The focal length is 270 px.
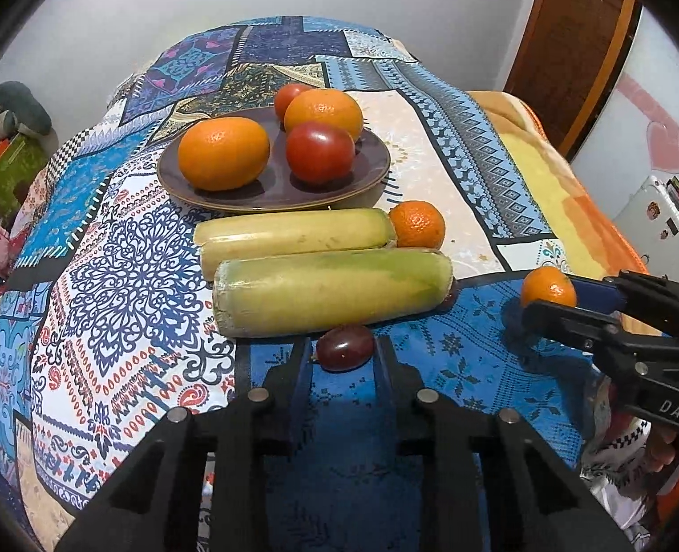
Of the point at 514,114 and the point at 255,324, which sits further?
the point at 514,114

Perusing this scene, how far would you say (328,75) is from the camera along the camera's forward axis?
0.329 meters

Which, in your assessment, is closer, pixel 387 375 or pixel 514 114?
pixel 387 375

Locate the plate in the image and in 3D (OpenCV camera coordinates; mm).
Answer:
(371, 183), at (21, -63, 178)

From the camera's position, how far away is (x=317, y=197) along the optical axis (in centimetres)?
18.2

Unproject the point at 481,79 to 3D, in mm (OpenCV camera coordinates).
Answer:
(1090, -1521, 1495)

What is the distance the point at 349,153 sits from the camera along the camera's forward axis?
0.556 feet

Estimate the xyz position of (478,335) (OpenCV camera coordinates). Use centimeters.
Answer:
(7.8, 3.4, 13.7)

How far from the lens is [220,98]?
29.2 centimetres

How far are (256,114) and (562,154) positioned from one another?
1346mm

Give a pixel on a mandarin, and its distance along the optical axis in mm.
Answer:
[418,224], 148 mm

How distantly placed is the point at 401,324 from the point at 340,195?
9.2cm

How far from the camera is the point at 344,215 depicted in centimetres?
14.5

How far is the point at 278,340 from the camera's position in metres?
0.124

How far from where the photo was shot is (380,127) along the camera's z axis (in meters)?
0.258

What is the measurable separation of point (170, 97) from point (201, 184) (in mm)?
335

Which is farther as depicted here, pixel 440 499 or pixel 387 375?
pixel 387 375

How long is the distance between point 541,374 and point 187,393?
18.6 cm

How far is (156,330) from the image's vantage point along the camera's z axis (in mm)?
120
